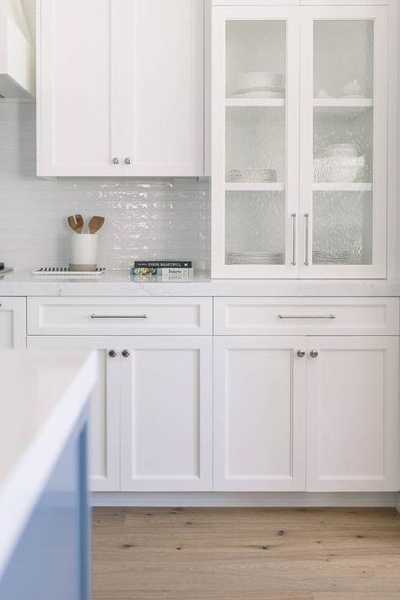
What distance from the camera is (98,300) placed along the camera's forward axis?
9.39 ft

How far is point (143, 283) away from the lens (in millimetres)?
2844

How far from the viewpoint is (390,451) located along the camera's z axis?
2.93 m

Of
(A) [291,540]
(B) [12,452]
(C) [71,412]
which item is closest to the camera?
(B) [12,452]

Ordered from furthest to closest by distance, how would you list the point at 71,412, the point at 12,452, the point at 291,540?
the point at 291,540, the point at 71,412, the point at 12,452

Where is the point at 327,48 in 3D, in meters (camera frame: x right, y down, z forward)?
(0.49, -0.97, 2.92)

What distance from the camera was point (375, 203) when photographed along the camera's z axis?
2.94 m

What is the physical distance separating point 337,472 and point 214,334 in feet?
2.37

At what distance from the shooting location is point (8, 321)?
2.87m

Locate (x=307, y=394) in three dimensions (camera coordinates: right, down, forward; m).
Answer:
(0.41, 0.36, 2.90)

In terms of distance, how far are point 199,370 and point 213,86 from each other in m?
1.10

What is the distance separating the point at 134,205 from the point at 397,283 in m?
1.27

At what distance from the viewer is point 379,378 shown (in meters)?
2.92

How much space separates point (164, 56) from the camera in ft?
10.2

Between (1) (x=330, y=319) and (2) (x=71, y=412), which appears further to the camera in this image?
(1) (x=330, y=319)

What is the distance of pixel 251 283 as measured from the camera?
289cm

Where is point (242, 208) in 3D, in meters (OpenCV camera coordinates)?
(0.17, -0.36, 2.96)

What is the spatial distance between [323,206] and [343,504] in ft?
3.90

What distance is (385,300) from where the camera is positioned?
9.46 ft

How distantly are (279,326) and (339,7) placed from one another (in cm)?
125

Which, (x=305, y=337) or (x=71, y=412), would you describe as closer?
(x=71, y=412)

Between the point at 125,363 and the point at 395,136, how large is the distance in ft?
4.48
